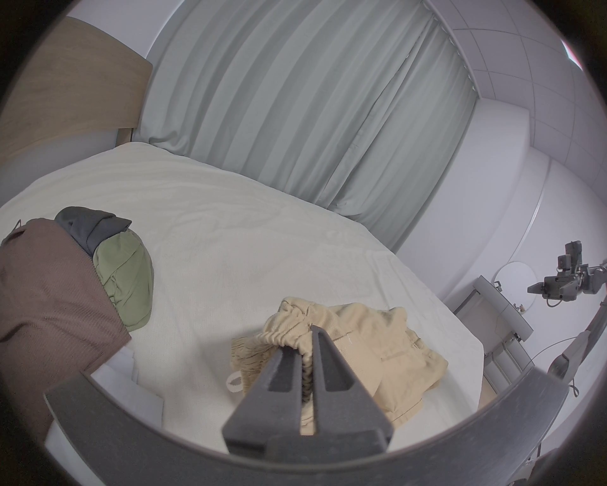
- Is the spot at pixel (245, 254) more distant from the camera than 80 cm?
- No
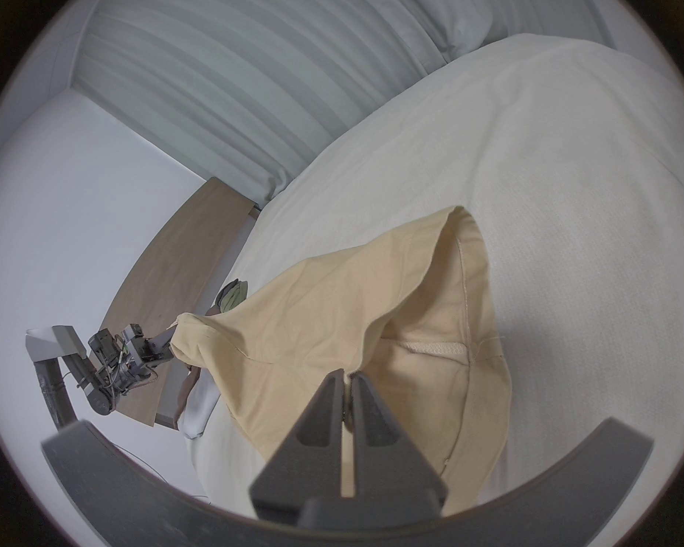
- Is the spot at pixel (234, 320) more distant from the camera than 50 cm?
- No
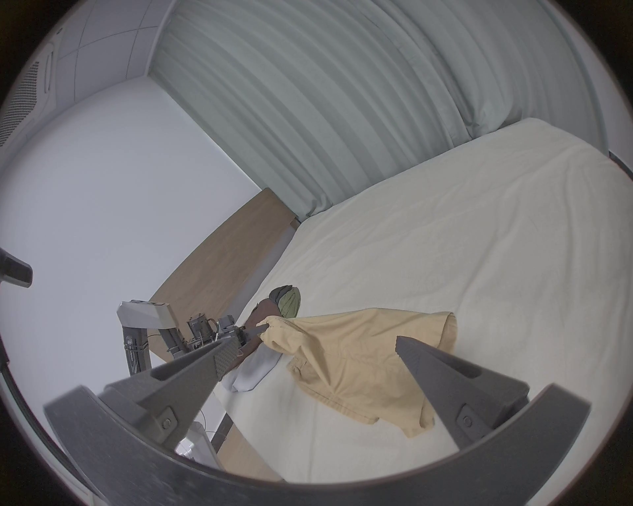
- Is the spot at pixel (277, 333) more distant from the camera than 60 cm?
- No
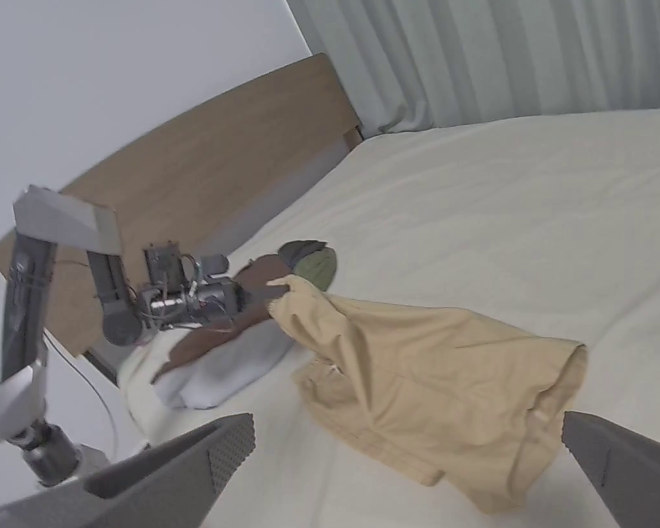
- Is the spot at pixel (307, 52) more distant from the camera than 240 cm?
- No
